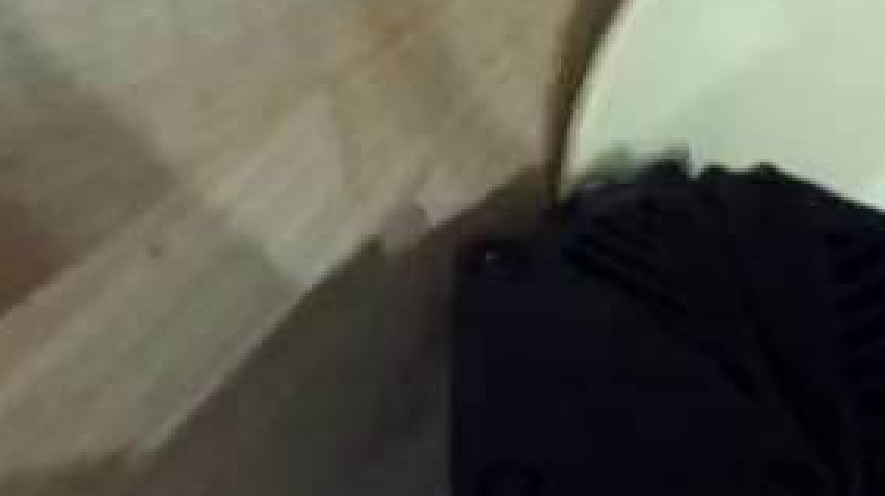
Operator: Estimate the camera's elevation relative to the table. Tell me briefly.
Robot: The camera is at 10.0 centimeters.
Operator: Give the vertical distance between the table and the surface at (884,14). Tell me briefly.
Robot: It's 4.1 centimeters up.
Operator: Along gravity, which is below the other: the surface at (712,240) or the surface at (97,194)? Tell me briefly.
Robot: It's the surface at (97,194).
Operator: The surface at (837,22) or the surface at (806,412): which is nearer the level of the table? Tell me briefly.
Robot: The surface at (837,22) is lower.
